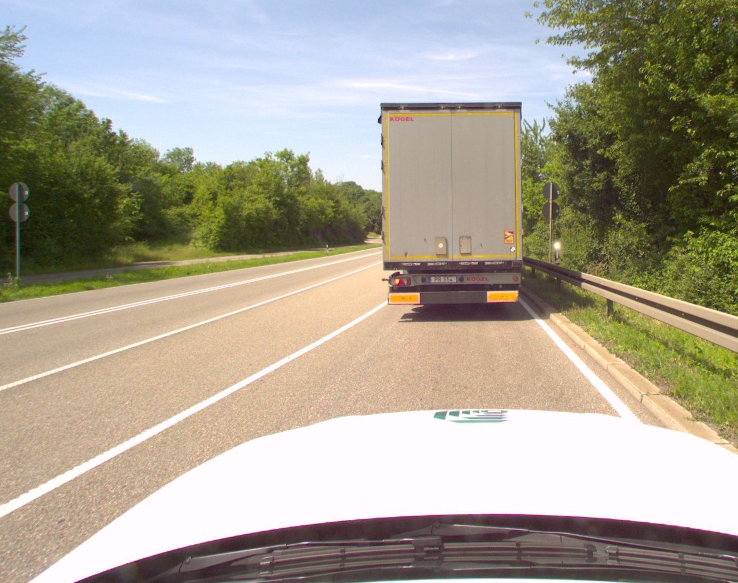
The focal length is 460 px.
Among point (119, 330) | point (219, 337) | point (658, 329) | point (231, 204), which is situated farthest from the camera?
point (231, 204)

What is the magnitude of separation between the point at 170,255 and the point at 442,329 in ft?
123

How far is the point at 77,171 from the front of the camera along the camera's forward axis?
29.2 meters

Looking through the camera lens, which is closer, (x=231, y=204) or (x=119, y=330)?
(x=119, y=330)

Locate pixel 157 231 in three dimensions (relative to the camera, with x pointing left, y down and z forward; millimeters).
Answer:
(20622, -6287, 51310)

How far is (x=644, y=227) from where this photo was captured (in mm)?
12826

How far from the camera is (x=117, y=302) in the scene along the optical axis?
13287mm

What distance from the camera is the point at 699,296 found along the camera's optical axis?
797 cm

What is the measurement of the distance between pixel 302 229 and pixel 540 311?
196ft

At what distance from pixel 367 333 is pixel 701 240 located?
6.67 meters

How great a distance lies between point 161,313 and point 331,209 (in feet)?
220

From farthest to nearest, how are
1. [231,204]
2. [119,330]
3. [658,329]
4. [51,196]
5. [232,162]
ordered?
1. [232,162]
2. [231,204]
3. [51,196]
4. [119,330]
5. [658,329]

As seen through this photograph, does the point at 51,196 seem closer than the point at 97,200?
Yes

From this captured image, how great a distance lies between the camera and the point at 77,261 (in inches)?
1132

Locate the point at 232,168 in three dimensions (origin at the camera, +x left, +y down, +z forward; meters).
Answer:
(21.50, -20.12, 79.48)

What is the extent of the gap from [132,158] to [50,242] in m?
26.3

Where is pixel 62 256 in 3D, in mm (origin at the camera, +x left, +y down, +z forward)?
(15700, -2095, 28107)

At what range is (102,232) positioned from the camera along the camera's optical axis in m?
31.1

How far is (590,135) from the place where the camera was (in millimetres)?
12819

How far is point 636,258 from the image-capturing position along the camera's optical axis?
40.2 feet

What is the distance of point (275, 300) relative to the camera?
1240cm

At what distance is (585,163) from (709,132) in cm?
614

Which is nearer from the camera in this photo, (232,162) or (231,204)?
(231,204)
